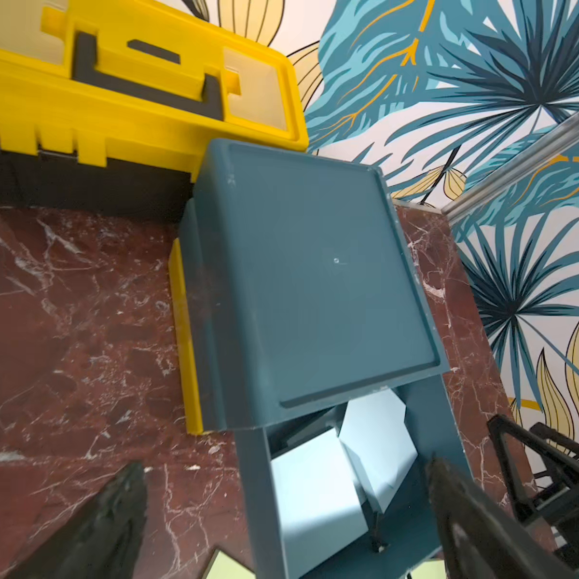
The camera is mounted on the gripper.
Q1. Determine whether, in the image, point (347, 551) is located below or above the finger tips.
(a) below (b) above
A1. a

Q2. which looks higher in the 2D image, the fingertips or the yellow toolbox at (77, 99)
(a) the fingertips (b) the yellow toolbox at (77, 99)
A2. b

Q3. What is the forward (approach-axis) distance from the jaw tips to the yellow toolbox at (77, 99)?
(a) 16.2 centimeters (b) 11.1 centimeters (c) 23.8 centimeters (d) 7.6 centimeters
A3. c

